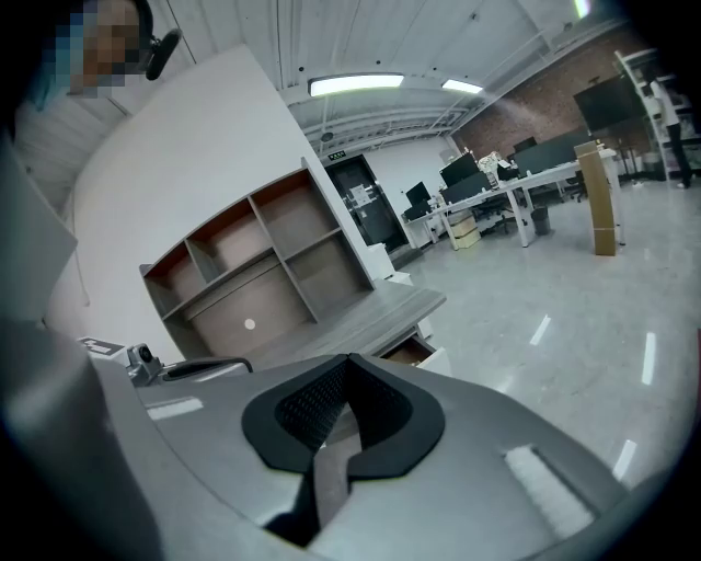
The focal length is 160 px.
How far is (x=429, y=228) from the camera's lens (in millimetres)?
3640

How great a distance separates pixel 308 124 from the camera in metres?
1.989

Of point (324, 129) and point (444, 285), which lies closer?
point (444, 285)

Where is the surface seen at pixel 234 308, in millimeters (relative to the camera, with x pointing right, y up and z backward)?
(-526, -144, -655)

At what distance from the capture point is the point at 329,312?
670mm

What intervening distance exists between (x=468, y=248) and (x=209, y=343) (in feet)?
10.742

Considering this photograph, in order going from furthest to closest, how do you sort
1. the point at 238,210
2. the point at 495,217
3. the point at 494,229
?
the point at 495,217
the point at 494,229
the point at 238,210

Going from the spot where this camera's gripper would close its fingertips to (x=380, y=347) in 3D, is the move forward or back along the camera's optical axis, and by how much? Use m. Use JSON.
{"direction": "forward", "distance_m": 0.217}

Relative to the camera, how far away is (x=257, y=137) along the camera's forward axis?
622mm

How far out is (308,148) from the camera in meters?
0.681

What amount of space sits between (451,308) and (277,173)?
165.0 centimetres

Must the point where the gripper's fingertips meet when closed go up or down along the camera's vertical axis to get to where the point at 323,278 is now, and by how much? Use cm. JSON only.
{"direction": "up", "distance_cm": 4.3}

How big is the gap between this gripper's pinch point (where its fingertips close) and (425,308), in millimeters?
304

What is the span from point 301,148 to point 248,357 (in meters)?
1.000

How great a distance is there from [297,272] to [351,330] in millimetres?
397

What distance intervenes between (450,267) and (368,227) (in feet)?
6.799

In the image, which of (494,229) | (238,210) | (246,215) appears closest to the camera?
(238,210)

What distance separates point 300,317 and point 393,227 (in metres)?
3.514

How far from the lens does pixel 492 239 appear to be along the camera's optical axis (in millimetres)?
2173

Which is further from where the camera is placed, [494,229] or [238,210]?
[494,229]

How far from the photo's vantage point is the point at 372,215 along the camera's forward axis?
11.989ft

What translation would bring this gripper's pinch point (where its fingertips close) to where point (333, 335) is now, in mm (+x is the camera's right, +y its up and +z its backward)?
(-44, -116, -351)

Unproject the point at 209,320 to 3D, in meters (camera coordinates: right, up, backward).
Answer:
(-0.667, -0.207, -0.630)

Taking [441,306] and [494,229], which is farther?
[494,229]

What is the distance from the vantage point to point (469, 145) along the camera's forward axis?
11.001 feet

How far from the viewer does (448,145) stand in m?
3.795

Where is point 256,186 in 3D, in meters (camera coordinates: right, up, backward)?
(-0.434, 0.412, -0.648)
